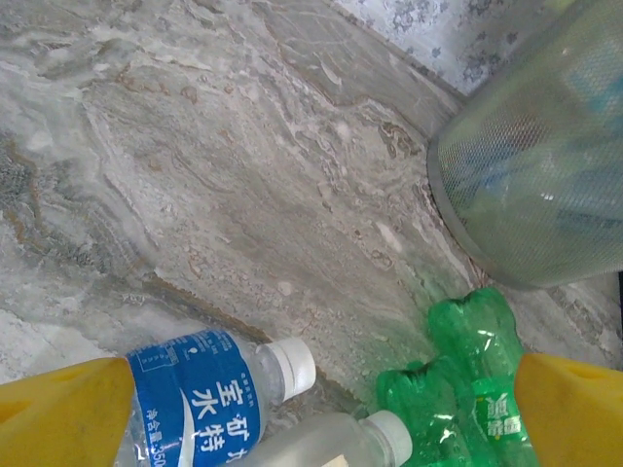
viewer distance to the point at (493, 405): 25 centimeters
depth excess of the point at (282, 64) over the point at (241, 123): 5 centimeters
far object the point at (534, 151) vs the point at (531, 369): the point at (534, 151)
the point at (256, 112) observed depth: 32 centimeters
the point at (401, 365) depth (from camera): 29 centimeters
